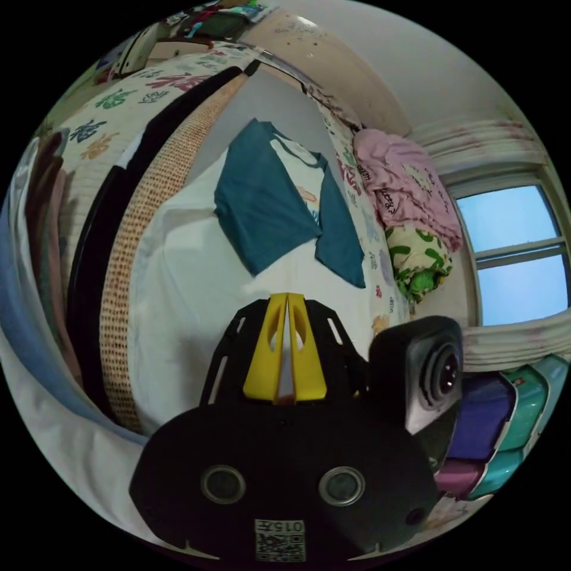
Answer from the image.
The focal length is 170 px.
Along the camera's viewing axis, the spot at pixel [188, 162] is 179 mm out.
The distance from the camera to the spot at pixel [345, 157] is 584 mm.
Comparing how far the spot at pixel [203, 294] and the spot at pixel [317, 270] are from the camera, the nearer is the spot at pixel [203, 294].
The picture puts the spot at pixel [179, 338] at a depth of 158 mm.
